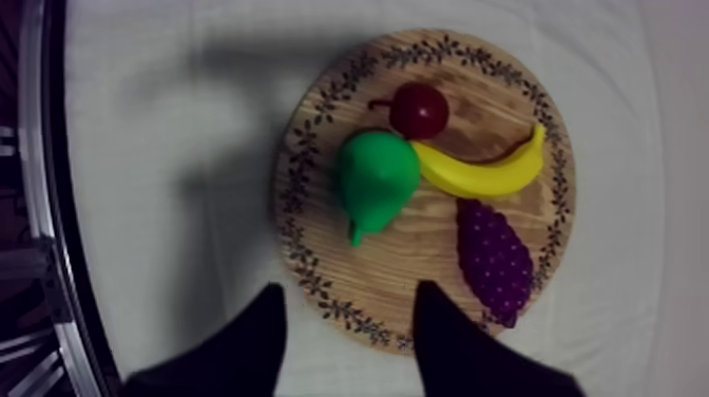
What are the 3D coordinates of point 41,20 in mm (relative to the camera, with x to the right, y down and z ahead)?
(-294, -163, 258)

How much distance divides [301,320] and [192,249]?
112 mm

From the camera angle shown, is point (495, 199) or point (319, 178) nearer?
point (319, 178)

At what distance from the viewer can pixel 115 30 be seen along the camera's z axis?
0.280 metres

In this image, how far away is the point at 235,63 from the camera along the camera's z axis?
12.27 inches

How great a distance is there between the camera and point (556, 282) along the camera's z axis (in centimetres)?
41.5

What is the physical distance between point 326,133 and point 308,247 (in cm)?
9.5

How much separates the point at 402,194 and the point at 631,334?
0.423 meters

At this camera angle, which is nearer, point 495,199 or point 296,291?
point 296,291

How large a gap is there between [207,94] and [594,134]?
400 mm

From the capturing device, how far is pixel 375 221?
31.5cm

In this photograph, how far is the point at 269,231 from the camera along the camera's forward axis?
33.3cm

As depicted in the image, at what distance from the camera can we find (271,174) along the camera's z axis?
329 mm

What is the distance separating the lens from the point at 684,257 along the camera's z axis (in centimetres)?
44.6

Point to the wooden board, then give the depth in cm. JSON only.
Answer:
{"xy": [422, 248], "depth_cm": 36.7}

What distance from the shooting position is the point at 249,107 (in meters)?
0.319

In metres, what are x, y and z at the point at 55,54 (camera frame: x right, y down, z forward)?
(-0.274, -0.129, 0.268)

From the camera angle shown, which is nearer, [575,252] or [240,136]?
[240,136]
